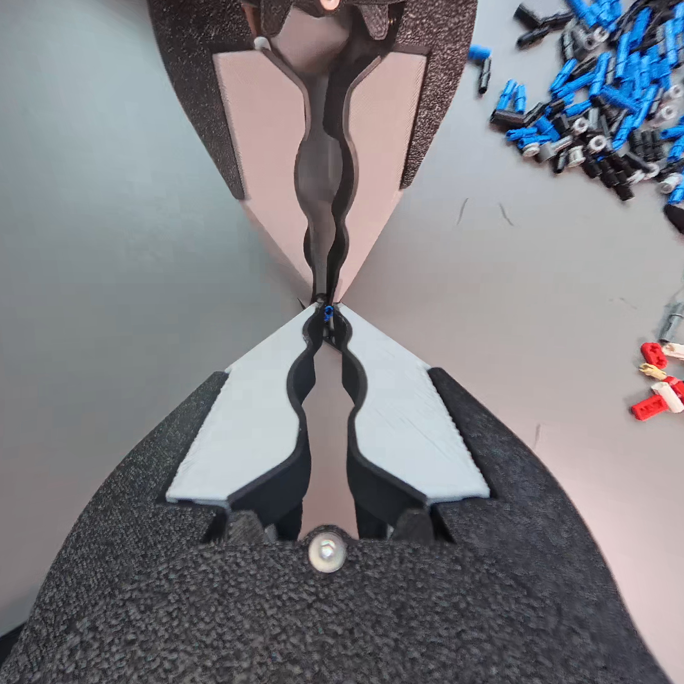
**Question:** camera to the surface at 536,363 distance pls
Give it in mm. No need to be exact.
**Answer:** 188mm

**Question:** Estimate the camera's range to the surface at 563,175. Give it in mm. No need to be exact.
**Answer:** 187mm

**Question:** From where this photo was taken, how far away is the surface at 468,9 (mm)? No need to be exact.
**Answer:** 98mm

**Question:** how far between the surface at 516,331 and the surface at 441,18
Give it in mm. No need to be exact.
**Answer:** 143mm

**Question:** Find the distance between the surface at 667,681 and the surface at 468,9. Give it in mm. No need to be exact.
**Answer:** 153mm

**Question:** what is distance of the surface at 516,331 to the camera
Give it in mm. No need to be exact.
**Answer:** 187mm

